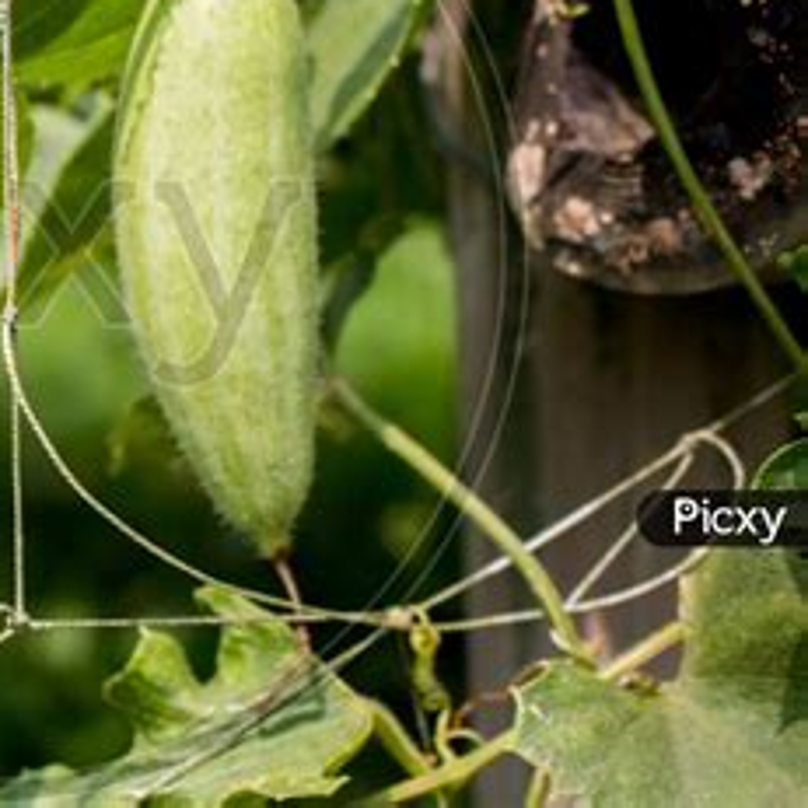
Question: What's the camera depth reading for the vine stem at (470, 512)?
1) 9.3 cm
2) 17.9 cm
3) 66.5 cm
4) 34.5 cm
Answer: 3

